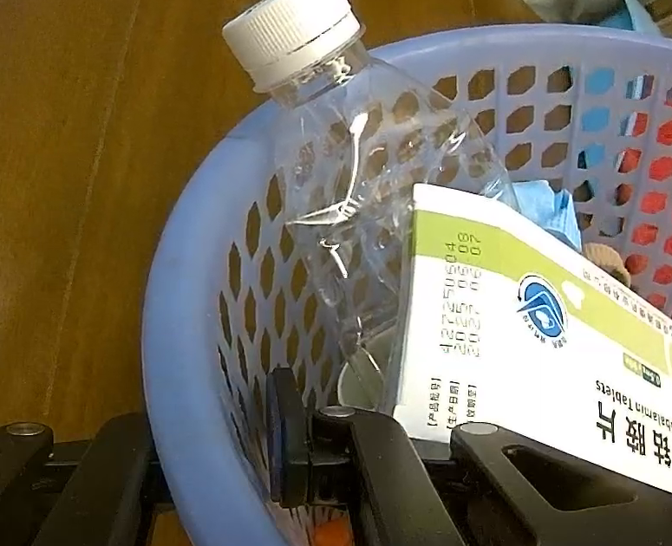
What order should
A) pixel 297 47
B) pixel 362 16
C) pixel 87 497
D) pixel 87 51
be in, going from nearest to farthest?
pixel 87 497
pixel 297 47
pixel 87 51
pixel 362 16

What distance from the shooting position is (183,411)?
0.092 metres

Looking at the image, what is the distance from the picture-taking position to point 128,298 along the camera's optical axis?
0.235 m

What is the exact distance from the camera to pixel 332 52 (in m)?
0.136

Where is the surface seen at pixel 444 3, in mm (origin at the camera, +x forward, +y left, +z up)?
(475, -89, 207)

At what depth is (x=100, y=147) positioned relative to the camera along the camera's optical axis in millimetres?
240

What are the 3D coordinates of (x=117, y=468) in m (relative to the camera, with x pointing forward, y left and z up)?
(0.078, 0.028, -0.026)

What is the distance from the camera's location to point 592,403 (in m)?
0.141

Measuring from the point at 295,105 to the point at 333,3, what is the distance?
0.081 feet

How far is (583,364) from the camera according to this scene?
0.477 feet

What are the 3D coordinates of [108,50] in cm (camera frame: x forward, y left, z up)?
(25.2, 9.4, 9.5)

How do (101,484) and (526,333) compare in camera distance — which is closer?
(101,484)

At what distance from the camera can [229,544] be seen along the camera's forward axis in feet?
0.261

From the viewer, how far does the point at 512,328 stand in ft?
0.455

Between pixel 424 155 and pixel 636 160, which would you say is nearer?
pixel 424 155

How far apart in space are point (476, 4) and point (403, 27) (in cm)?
13.6

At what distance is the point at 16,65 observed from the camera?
0.726ft

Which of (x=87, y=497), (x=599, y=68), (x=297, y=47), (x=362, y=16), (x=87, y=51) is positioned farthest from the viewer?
(x=362, y=16)

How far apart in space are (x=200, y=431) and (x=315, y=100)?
7.9cm

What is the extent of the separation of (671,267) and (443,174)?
122mm

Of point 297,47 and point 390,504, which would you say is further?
point 297,47

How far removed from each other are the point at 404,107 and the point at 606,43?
3.57 inches

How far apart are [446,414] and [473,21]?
17.94 inches
